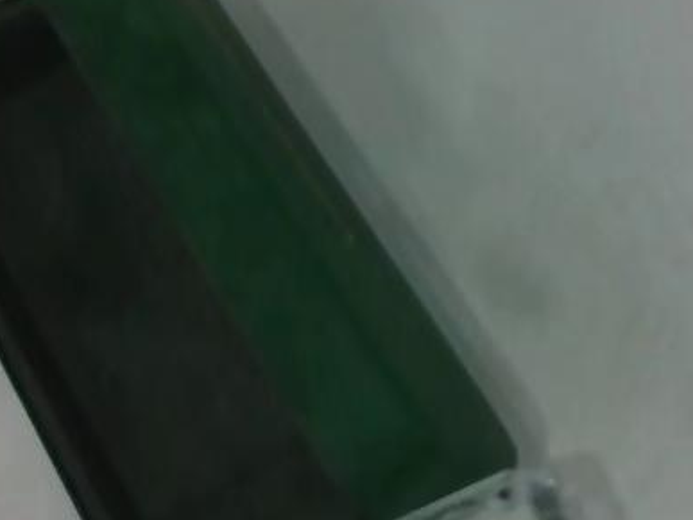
- Where along the depth axis is the surface at <624, 320>, counting from the camera in metres? Number only.
= 0.241
- how far apart the surface at <624, 320> and the case at <145, 391>
[metres] Number only.
= 0.108
- How far is the surface at <572, 122> away from the surface at <625, 176> in metres? Number only.
= 0.019
- Let me know the depth of the case at <145, 391>. [metres] Number only.
= 0.241
- How far is the surface at <631, 242> from where the picture was taken in metres? Number only.
= 0.247
